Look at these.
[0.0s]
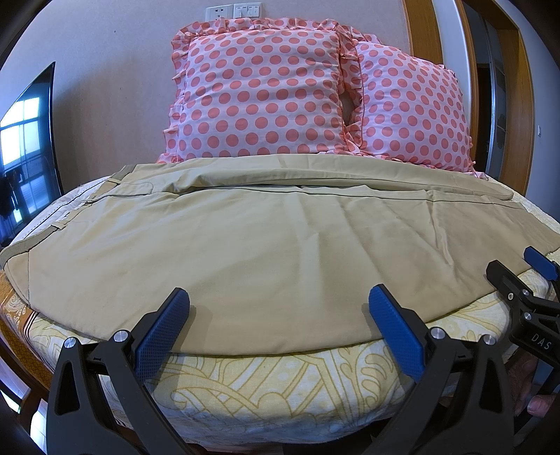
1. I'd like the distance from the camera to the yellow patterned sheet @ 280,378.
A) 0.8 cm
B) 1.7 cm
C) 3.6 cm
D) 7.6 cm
D
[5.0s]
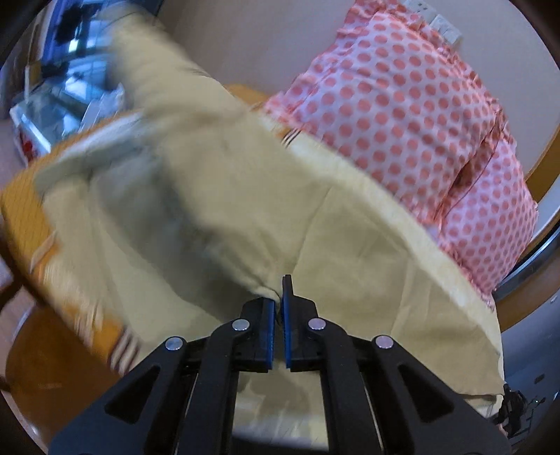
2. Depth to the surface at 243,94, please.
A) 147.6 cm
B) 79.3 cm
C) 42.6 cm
C
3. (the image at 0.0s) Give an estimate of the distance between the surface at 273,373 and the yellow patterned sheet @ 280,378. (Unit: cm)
0.4 cm
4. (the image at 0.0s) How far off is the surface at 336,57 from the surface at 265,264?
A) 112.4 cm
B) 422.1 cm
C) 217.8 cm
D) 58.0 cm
D
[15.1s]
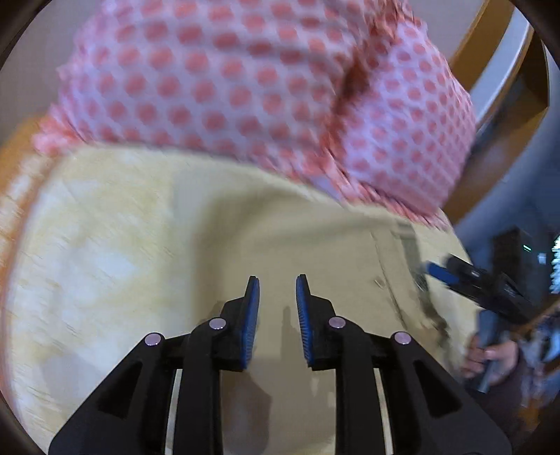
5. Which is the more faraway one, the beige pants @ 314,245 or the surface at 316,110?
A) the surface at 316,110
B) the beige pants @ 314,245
A
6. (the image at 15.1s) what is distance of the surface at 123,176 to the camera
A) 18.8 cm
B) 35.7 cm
A
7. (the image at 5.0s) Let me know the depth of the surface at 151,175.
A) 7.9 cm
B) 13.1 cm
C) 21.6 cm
B
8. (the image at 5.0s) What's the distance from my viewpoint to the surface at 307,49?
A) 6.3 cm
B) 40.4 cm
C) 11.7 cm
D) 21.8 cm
B
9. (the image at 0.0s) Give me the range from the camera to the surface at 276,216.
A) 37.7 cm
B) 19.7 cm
B
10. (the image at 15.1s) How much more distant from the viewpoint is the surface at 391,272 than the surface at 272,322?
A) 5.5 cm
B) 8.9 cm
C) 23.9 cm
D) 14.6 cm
B
